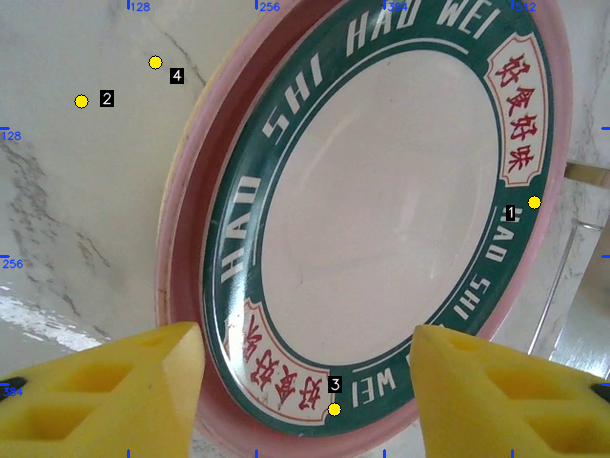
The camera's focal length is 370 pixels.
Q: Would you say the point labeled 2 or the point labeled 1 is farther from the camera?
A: The point labeled 1.
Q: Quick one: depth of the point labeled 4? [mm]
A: 108 millimetres.
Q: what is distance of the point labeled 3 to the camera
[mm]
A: 154 millimetres.
